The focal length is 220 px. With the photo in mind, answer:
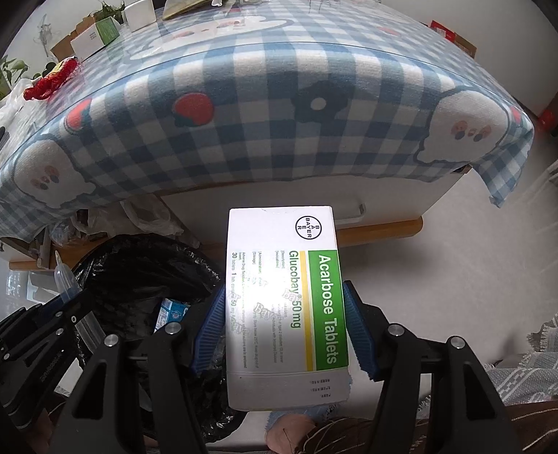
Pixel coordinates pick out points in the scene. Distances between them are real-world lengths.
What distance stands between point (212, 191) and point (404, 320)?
0.518 metres

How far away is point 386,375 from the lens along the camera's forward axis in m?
0.056

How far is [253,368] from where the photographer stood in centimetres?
9.1

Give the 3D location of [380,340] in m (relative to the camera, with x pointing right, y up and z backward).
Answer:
(0.037, -0.042, -0.069)

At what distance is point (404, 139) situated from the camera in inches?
5.02

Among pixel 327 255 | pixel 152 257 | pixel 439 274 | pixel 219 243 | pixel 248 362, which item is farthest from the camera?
pixel 439 274

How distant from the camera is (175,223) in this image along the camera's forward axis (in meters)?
0.269

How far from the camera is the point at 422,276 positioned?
49.7 cm

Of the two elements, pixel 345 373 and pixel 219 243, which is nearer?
pixel 345 373

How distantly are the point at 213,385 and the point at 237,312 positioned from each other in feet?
0.979

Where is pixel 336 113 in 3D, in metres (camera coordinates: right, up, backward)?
(0.031, 0.063, -0.110)

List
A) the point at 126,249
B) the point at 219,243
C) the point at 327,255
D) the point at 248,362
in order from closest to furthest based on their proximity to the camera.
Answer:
the point at 248,362 < the point at 327,255 < the point at 126,249 < the point at 219,243

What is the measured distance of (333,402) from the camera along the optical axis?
8.2 centimetres

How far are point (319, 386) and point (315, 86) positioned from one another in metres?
0.146

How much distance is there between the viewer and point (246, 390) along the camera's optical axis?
3.37 inches

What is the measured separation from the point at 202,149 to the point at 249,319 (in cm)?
10.0

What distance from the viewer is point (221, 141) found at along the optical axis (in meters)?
0.122

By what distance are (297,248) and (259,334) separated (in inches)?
1.93

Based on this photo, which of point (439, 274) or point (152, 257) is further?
point (439, 274)

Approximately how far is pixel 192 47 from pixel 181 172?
8.6cm

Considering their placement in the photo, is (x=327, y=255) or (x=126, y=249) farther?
(x=126, y=249)

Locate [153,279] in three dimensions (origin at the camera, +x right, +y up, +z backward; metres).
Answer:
(-0.221, -0.091, -0.340)

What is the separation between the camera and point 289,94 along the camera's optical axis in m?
0.098
